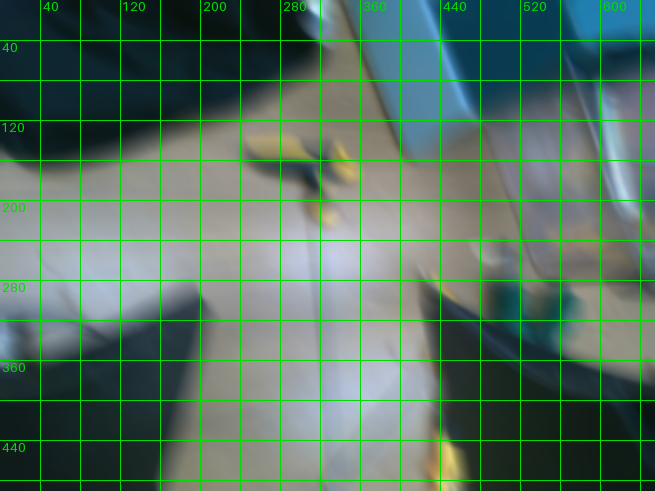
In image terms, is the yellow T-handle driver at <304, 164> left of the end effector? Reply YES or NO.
YES

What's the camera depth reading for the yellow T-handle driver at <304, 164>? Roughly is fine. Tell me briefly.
It's roughly 29 cm from the lens.

